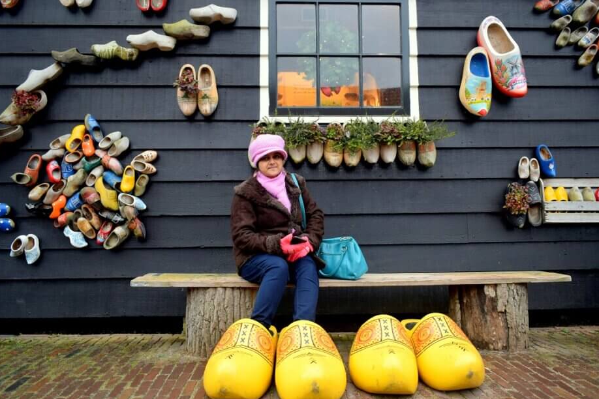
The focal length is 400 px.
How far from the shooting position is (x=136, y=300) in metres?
2.93

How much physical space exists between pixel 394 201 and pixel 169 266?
1693 mm

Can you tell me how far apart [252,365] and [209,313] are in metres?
0.70

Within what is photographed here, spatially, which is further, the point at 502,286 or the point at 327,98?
the point at 327,98

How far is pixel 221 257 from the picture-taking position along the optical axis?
9.57ft

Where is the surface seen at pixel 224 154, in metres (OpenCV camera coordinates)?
(-0.54, -0.33, 2.94)

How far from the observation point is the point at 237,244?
2.31 meters

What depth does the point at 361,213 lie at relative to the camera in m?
2.94

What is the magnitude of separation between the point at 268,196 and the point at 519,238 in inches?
75.9

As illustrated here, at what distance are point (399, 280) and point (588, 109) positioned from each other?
6.84 ft

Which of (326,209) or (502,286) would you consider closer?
(502,286)

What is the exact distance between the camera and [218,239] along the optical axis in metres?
2.92

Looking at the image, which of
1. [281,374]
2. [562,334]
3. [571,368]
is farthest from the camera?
[562,334]

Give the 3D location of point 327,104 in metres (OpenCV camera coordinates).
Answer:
(0.22, -0.72, 3.03)

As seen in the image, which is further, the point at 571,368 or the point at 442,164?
the point at 442,164

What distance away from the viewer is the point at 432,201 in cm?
297

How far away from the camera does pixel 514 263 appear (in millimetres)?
2954

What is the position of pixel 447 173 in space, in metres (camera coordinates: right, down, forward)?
(1.11, -0.19, 2.97)

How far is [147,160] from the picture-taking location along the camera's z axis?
9.47 ft

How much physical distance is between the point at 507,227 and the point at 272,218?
5.90 ft

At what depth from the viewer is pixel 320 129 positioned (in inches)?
111

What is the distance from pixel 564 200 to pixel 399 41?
1.69 metres

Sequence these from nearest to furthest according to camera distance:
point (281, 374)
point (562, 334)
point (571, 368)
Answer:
point (281, 374), point (571, 368), point (562, 334)
